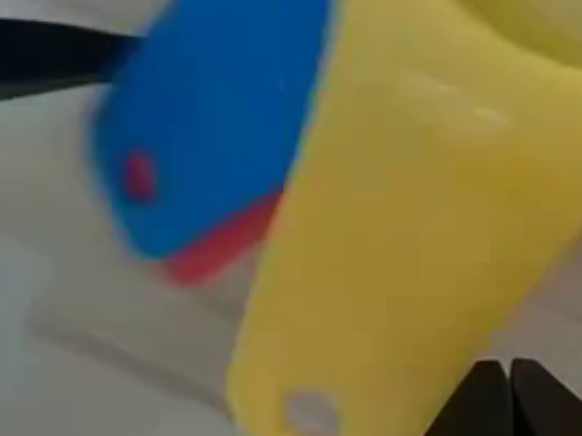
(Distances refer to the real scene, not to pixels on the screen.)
(1) Let me check the distance from point x=162, y=5 to point x=308, y=9.
Solution: Approximately 8.9 centimetres.
(2) Calculate the distance from point x=559, y=140 to point x=241, y=97.
Solution: Approximately 5.1 centimetres.
(3) How far into the scene is point x=381, y=164, counting from the camera?
Solution: Approximately 9.1 centimetres.
